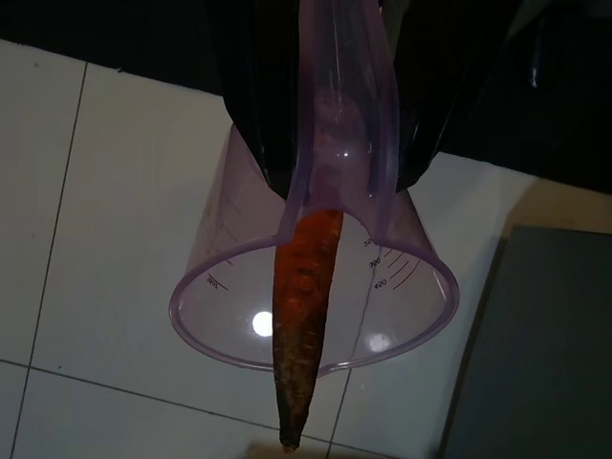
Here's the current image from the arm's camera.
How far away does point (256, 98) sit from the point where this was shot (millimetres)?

About 67 millimetres.

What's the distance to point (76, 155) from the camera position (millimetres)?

About 663 millimetres.

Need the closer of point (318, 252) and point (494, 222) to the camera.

Point (318, 252).

